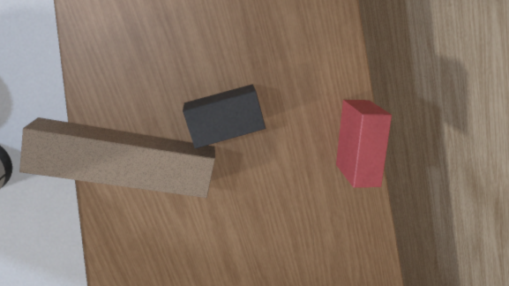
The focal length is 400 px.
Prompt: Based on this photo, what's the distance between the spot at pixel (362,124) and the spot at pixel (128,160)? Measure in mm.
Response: 209 mm

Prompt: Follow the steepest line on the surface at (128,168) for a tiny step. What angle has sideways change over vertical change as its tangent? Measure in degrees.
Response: 90 degrees

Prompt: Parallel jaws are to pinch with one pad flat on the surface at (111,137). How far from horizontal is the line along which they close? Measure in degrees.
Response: 0 degrees

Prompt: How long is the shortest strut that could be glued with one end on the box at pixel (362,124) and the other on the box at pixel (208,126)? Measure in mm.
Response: 81 mm

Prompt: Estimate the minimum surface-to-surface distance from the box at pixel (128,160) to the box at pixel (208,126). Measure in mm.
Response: 5 mm

